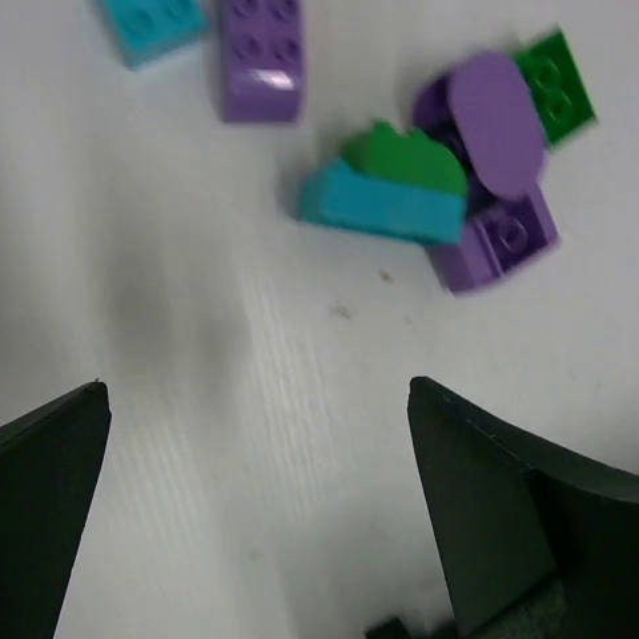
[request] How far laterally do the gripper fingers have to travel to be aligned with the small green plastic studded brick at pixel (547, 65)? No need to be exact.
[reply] 13 cm to the right
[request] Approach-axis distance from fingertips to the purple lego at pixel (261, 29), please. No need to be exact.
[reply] around 14 cm
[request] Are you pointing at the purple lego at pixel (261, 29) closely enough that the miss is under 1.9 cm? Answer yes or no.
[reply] no
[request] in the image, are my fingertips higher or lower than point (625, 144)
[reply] lower
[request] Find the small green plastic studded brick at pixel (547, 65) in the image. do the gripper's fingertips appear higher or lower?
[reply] lower
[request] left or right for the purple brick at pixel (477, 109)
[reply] right
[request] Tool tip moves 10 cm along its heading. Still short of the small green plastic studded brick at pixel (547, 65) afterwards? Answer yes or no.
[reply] yes
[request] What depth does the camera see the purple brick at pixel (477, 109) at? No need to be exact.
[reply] around 22 cm
